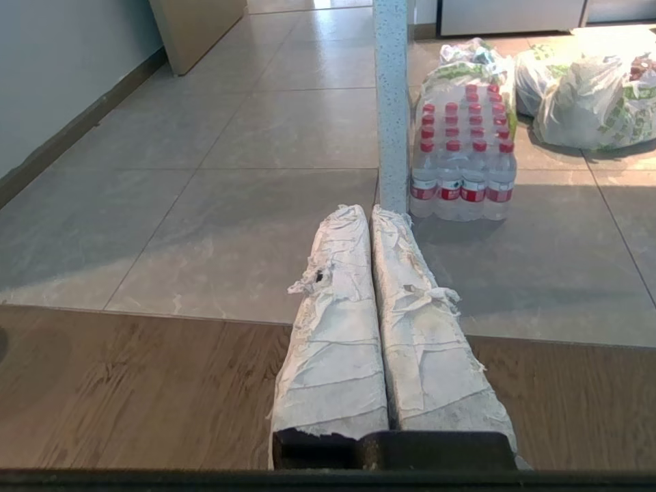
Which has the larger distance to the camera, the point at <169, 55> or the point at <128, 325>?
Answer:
The point at <169, 55>
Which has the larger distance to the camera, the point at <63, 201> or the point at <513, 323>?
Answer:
The point at <63, 201>
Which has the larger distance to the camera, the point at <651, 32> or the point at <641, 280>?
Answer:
The point at <651, 32>
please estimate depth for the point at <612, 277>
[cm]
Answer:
96.8 centimeters
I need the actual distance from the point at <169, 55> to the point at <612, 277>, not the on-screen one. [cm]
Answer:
200.7 centimeters
